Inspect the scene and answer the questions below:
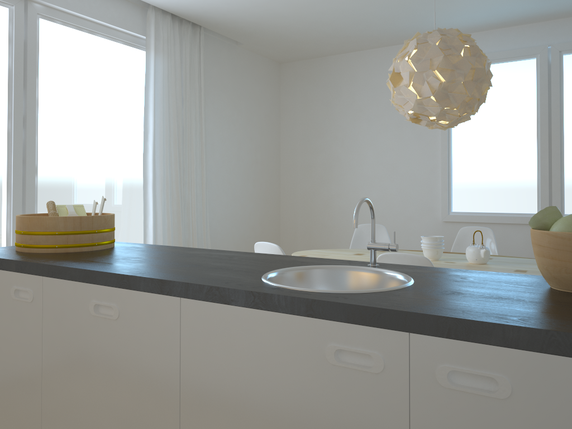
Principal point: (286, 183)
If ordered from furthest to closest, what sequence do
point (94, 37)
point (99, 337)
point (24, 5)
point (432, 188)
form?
point (432, 188)
point (94, 37)
point (24, 5)
point (99, 337)

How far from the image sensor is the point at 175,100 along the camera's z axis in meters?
4.25

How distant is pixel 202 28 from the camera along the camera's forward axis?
15.0ft

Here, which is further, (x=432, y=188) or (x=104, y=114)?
(x=432, y=188)

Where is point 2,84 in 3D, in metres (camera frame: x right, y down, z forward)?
(-1.83, -0.64, 3.19)

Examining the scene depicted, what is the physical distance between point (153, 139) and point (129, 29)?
0.89m

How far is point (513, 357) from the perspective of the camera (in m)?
0.86

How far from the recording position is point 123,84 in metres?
4.01

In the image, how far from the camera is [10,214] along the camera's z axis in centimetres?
321

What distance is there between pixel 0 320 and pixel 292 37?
12.5 feet

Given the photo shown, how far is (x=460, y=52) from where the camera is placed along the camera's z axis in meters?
2.90

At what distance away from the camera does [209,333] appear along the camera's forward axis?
122cm

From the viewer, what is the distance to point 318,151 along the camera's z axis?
5.58 m

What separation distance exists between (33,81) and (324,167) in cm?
311

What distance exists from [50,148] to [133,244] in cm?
172

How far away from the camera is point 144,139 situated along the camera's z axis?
4.05 m

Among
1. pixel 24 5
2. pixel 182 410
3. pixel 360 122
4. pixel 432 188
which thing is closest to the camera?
pixel 182 410

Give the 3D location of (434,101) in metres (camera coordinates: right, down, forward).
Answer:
(0.88, -0.48, 2.94)

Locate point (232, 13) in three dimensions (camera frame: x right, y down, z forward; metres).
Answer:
(-0.45, -1.45, 4.20)

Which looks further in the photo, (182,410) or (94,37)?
(94,37)

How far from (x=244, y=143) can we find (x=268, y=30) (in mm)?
1209

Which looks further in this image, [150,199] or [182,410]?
[150,199]

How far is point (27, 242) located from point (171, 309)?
3.01 feet
